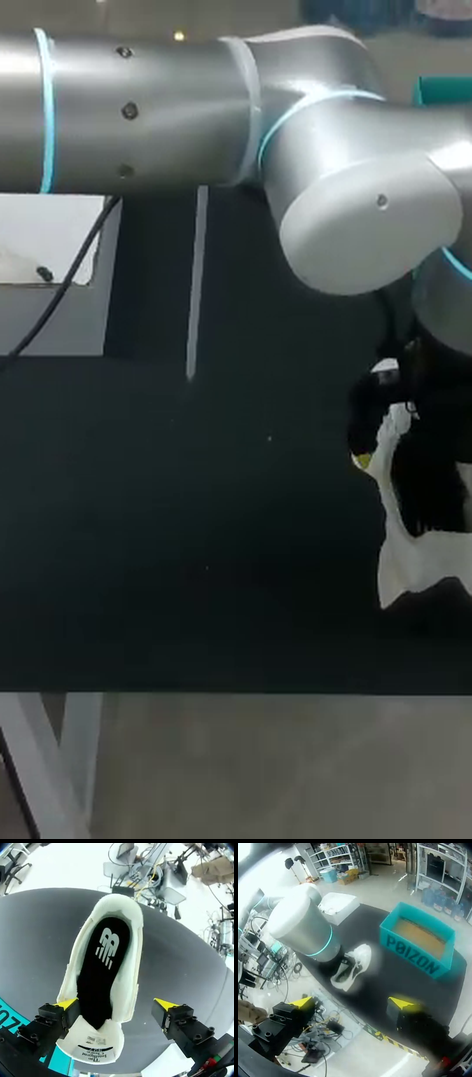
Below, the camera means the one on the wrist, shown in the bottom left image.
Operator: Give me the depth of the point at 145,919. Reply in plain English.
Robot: The camera is 19.7 centimeters from the point at 145,919.
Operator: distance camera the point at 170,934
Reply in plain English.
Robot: 20.6 centimeters or so.
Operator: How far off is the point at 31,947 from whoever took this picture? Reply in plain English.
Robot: Roughly 17.8 centimeters.
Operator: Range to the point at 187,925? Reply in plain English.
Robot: Roughly 99.9 centimeters from the viewpoint.
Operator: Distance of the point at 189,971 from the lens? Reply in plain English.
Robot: About 22.3 centimeters from the camera.
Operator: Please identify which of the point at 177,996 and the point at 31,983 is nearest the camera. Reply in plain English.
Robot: Closer: the point at 31,983
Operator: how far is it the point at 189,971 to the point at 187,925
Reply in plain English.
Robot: I get 111.7 centimeters.
